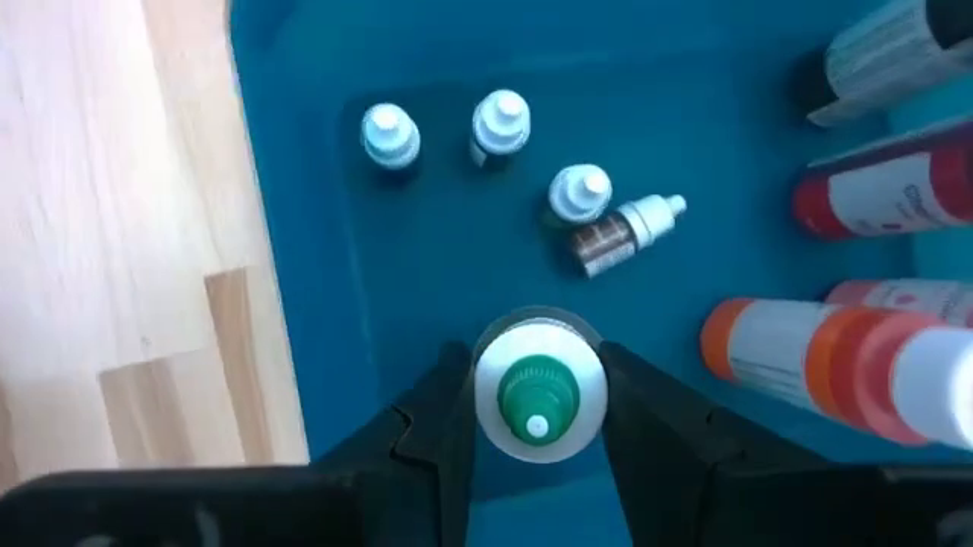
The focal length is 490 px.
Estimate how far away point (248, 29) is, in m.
0.122
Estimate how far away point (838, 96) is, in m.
0.182
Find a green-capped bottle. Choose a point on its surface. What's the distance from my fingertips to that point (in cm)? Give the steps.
Where the fingertips would meet: pixel (536, 360), depth ≈ 10.9 cm
Green-capped bottle: pixel (534, 386), depth ≈ 8.8 cm
Ahead = object depth - fingertip depth = 8.8 - 10.9 = -2.1 cm
Right of the fingertips ≈ -0.2 cm
Down from the fingertips ≈ 0.1 cm
Distance = √(ahead² + right² + down²) = √((-2.1)² + (-0.2)² + 0.1²) = 2.1 cm
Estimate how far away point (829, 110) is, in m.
0.190
